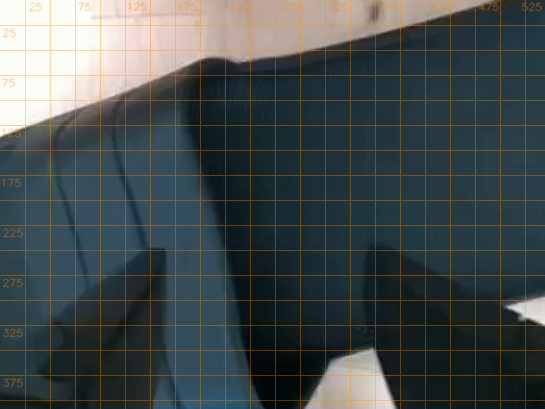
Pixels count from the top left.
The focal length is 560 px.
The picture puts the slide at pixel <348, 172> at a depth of 167 millimeters.
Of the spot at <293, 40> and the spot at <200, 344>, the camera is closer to the spot at <200, 344>.
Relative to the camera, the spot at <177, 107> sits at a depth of 138 millimeters.
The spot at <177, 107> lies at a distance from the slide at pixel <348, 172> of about 56 millimeters.
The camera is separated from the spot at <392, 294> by 94 millimeters.
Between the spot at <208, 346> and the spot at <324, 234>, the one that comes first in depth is the spot at <208, 346>.
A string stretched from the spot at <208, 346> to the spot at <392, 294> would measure 67 millimeters.
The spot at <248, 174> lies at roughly 165 millimeters from the camera.
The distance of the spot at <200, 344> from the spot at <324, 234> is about 49 millimeters.
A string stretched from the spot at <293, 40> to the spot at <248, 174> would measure 57 millimeters.
